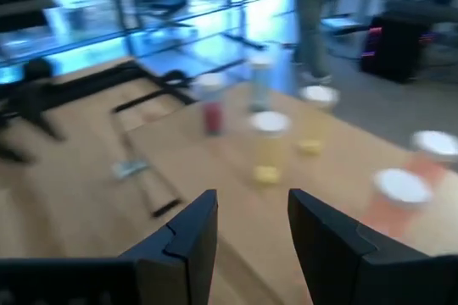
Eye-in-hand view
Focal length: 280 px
<question>In this picture, the yellow bottle @ x=319, y=96 is left of the gripper or right?</question>
<answer>right</answer>
<question>Required end-effector translation to the white-capped blue bottle @ x=260, y=60, in cm? Just the number. Count left and down and forward as positive.</question>
<answer>(-2.0, -4.5, 21.4)</answer>
<question>Along the gripper's pointing direction, how far is the fingertip plane from the yellow bottle @ x=319, y=96, in cm? Just the number.</question>
<answer>14.0</answer>
